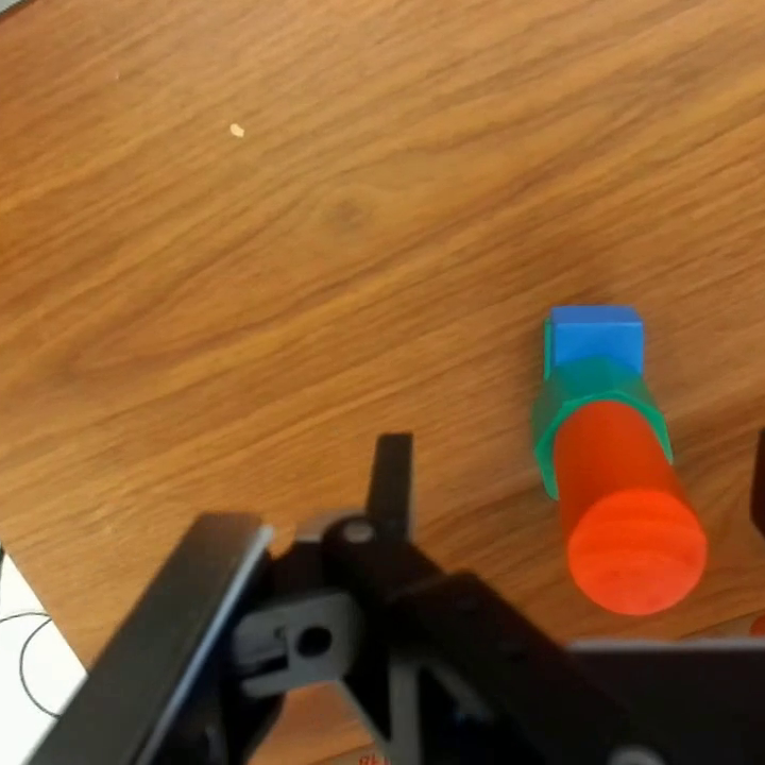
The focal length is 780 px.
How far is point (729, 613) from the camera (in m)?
0.328
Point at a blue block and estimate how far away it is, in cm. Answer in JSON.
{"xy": [590, 330], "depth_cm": 25.9}
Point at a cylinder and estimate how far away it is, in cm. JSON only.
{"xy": [632, 527], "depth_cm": 17.5}
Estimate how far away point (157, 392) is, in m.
0.325
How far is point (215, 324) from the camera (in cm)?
31.4
